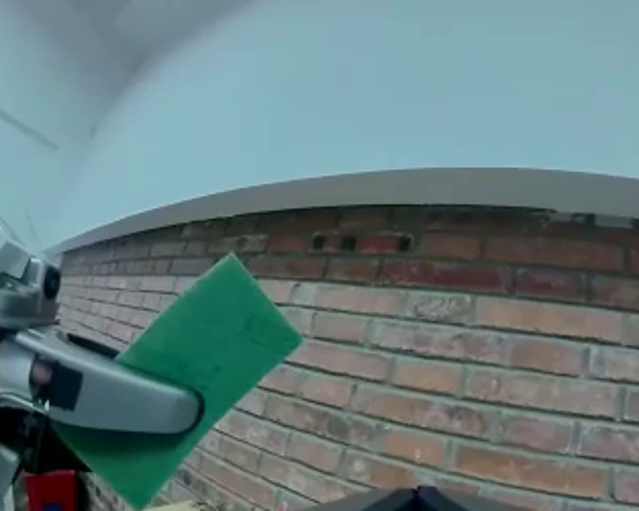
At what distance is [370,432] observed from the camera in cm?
43.9

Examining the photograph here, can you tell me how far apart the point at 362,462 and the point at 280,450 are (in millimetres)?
173

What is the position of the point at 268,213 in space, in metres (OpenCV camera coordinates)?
(-0.125, -0.102, 0.806)

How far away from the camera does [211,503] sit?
1.563ft

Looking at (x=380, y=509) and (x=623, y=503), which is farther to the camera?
(x=623, y=503)

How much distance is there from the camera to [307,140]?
1.990ft

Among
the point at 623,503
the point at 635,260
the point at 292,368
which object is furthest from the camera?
the point at 292,368

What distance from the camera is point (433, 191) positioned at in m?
0.477

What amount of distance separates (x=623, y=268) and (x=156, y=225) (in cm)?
120.1

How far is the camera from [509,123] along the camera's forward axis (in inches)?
15.51

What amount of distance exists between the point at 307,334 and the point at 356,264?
162 millimetres

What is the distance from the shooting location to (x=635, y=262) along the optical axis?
0.318 meters

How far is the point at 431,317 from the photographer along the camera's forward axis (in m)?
0.467

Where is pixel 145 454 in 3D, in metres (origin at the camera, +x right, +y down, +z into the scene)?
(-0.105, 0.101, 0.151)

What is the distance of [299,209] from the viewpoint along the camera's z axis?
0.750 meters

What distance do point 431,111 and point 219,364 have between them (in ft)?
1.578

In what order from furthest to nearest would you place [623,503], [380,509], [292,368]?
1. [292,368]
2. [623,503]
3. [380,509]

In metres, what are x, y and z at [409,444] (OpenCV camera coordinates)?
(0.124, 0.284, 0.396)

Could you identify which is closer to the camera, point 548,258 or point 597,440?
point 597,440

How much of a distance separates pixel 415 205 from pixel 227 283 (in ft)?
1.540

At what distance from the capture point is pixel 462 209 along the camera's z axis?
0.523 m

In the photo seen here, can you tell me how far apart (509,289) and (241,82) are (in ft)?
2.984

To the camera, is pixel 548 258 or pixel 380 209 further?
pixel 380 209
